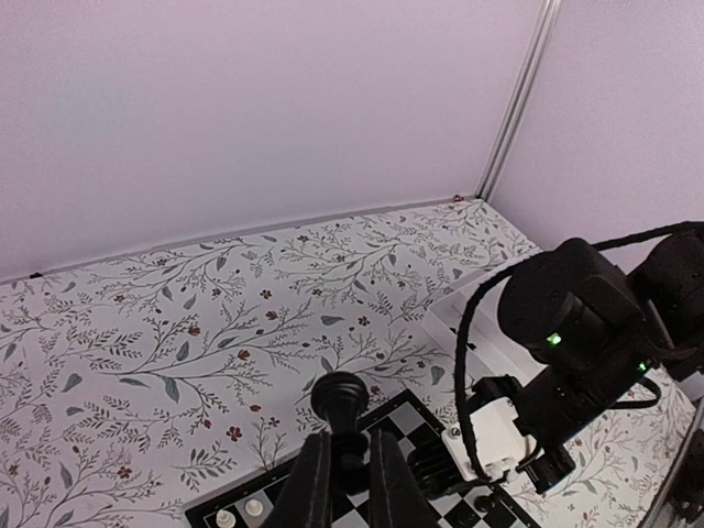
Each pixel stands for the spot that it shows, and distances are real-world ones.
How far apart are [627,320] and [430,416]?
0.276 metres

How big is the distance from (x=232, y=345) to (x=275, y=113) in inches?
13.52

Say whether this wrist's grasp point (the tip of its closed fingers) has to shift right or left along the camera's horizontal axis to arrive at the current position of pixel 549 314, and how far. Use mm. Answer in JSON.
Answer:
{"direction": "right", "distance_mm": 106}

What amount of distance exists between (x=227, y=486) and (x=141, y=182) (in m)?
0.423

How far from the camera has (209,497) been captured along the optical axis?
11.69 inches

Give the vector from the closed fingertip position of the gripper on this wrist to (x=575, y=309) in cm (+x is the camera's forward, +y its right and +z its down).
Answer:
(7.9, 12.0, -2.5)

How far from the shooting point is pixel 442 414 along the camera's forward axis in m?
0.422

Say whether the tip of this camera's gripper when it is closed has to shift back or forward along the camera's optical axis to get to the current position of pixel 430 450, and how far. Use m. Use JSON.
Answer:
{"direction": "forward", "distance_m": 0.108}

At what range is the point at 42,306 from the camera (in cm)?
40.6

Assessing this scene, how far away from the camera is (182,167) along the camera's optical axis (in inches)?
20.07

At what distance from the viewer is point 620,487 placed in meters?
0.349

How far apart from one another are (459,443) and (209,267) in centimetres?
44.4

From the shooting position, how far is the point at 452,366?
0.481 m

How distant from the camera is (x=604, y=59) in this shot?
57.4cm

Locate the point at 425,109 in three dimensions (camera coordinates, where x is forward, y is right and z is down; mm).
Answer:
(677, 147, -288)

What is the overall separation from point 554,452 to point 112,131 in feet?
1.982

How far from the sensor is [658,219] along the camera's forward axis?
1.838 feet

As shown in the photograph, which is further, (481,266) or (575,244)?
(481,266)

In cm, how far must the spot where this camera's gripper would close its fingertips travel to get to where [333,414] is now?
1.3

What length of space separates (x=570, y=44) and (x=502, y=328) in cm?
76.7

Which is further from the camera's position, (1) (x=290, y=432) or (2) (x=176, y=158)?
(2) (x=176, y=158)

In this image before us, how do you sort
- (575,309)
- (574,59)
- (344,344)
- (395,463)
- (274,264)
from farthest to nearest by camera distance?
(574,59), (274,264), (344,344), (575,309), (395,463)

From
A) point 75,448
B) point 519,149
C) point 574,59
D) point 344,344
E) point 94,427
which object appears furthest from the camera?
point 519,149

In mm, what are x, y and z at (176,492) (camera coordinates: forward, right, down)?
(291, -168, 228)

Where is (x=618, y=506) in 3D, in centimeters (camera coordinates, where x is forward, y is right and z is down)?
(32.8, 35.4, 32.5)

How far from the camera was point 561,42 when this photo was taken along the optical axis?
64.5 centimetres

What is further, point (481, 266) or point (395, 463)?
point (481, 266)
